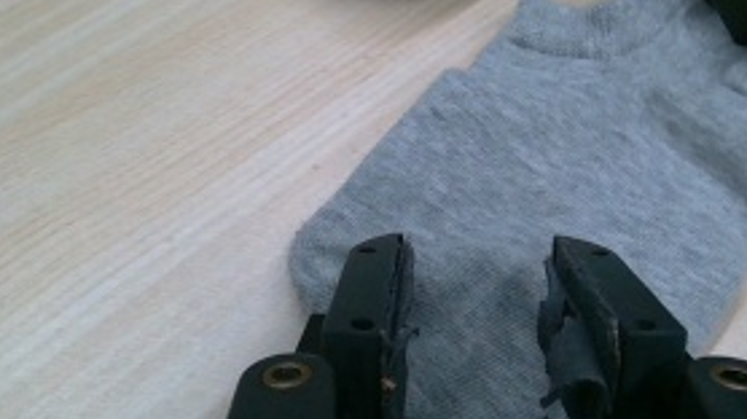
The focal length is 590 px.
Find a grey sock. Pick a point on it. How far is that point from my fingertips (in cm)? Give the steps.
Where the fingertips would meet: pixel (479, 296), depth ≈ 11.4 cm
Grey sock: pixel (632, 135), depth ≈ 14.0 cm
Ahead = object depth − fingertip depth = 14.0 − 11.4 = 2.6 cm
Right of the fingertips ≈ 3.9 cm
Down from the fingertips ≈ -3.7 cm
Distance = √(ahead² + right² + down²) = √(2.6² + 3.9² + (-3.7)²) = 6.0 cm
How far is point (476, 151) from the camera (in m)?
0.13
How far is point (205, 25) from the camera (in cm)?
14.7
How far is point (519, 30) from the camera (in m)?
0.15
